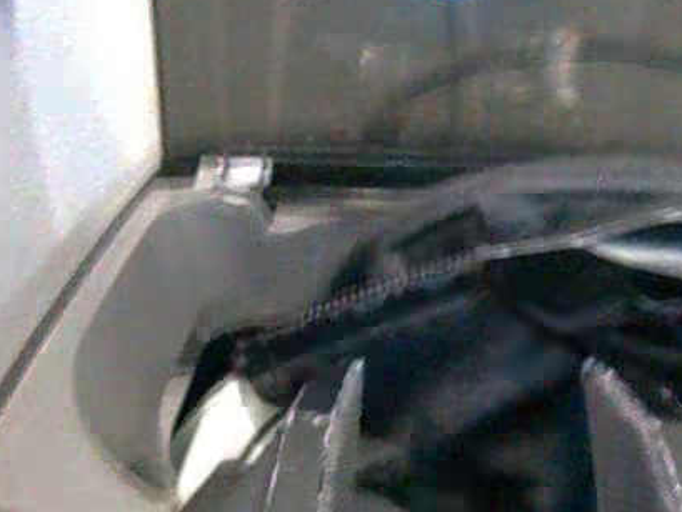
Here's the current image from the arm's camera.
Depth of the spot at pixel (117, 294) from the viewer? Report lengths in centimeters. Roughly 29.0 cm.
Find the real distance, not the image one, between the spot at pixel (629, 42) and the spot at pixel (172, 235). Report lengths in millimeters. About 292 mm, straight-line.
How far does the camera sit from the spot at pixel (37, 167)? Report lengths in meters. About 0.601 m.
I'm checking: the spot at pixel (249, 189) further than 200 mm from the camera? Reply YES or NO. YES.
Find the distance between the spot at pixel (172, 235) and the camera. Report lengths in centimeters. Roughly 35.9 cm from the viewpoint.
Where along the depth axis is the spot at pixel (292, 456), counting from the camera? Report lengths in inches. Roughly 3.2 in.
